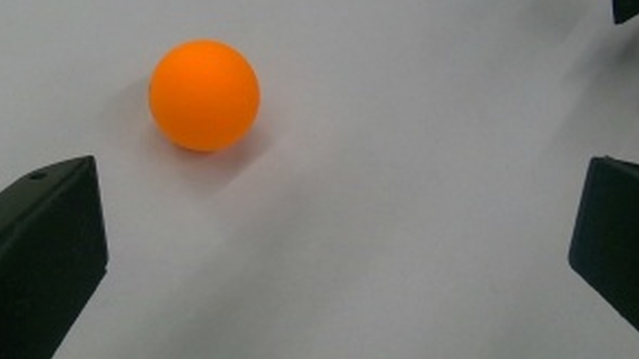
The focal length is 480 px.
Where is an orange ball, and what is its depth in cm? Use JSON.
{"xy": [204, 95], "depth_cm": 16.1}
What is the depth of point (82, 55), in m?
0.200
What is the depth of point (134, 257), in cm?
16.0
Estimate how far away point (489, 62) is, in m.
0.241
